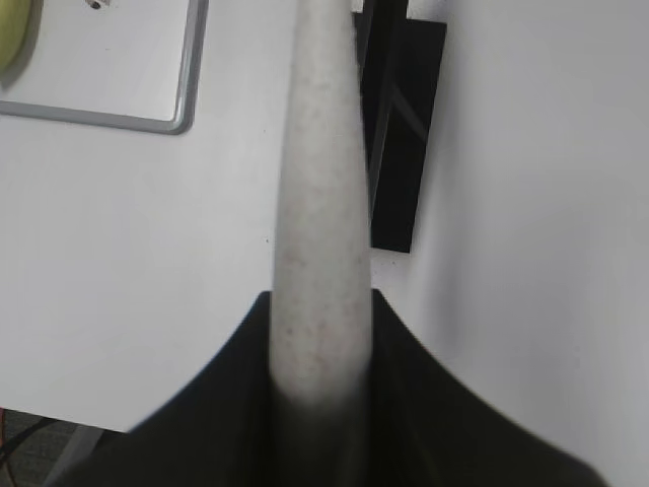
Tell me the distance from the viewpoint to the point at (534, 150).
~33.1 centimeters

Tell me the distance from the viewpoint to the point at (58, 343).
~36.7 centimeters

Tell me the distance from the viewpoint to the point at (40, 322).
~36.8 centimeters

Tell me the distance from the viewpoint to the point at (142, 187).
~35.7 centimeters

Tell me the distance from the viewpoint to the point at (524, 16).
~33.0 centimeters

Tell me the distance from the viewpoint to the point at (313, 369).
~8.1 centimeters

